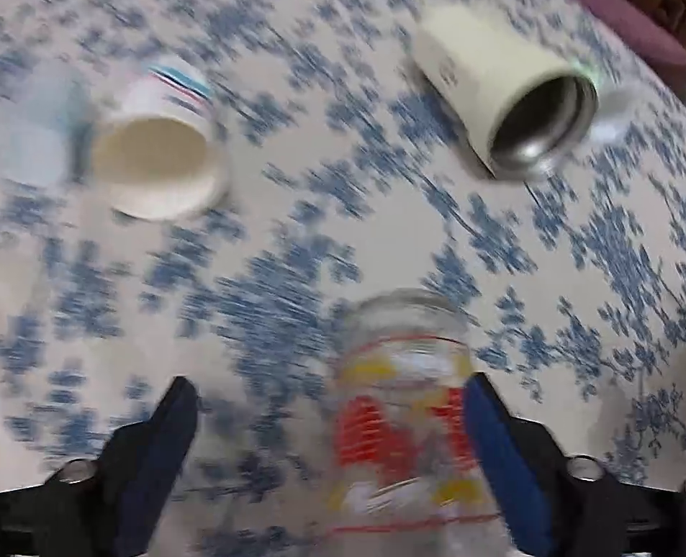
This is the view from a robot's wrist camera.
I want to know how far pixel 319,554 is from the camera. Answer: ~6.2in
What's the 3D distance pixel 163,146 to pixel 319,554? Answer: ~7.9in
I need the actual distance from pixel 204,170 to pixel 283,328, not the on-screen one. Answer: ~3.5in
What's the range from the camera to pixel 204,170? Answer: ~8.4in
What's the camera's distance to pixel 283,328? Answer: ~8.2in
